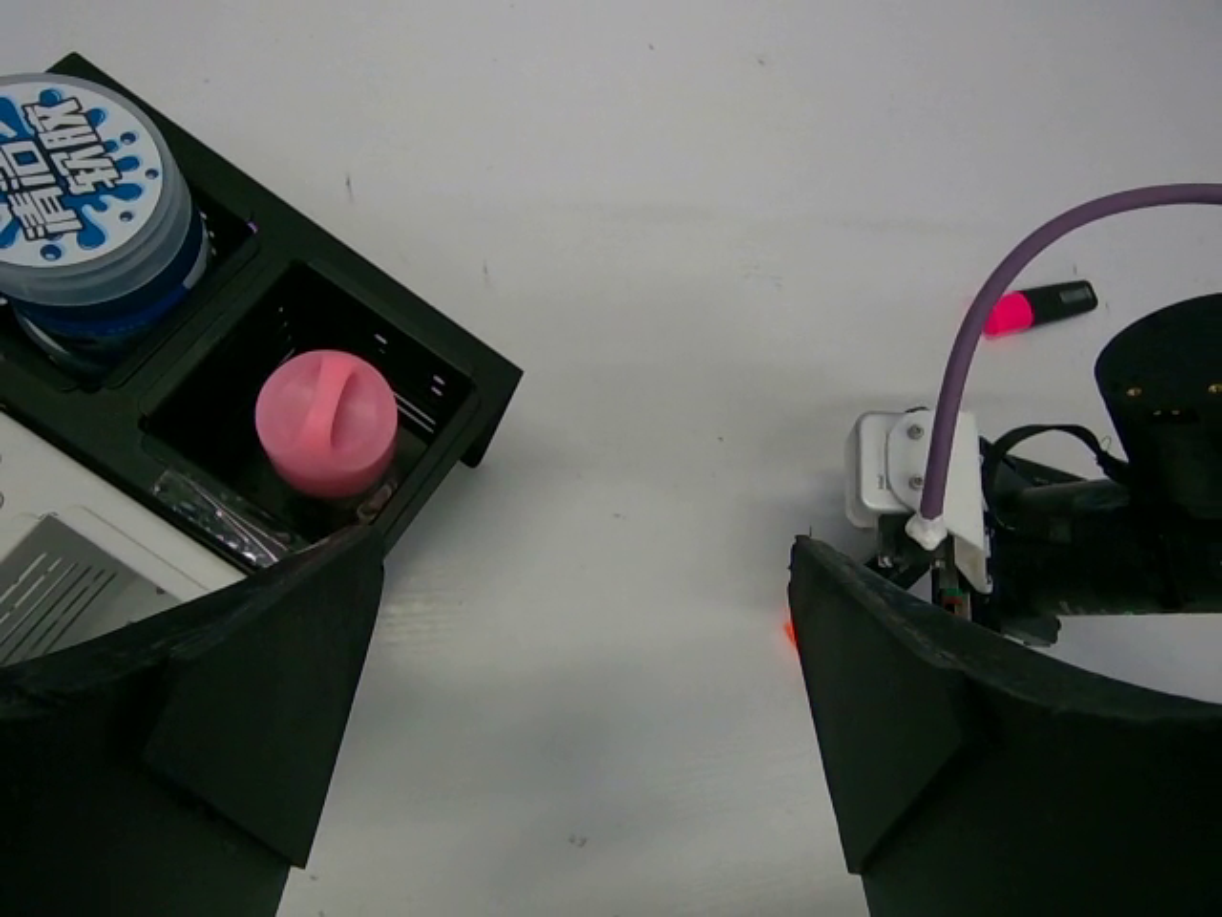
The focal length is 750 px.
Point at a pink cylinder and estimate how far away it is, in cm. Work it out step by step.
Location: (327, 419)
Opposite edges: (326, 350), (326, 499)
Size in the image = 499 - 350 = 149 px
Actual size ≈ 4.7 cm
Depth = focal length × actual size / size in the image = 750 × 4.7 / 149 = 23.7 cm
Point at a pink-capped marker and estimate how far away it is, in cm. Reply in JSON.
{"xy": [1041, 304], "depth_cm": 51.0}
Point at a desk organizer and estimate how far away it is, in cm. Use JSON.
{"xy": [487, 392], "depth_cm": 26.4}
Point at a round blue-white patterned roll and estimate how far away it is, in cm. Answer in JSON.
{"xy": [86, 161], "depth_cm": 21.0}
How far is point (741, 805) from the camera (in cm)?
38.3
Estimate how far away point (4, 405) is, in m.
0.223
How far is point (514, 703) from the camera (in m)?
0.364
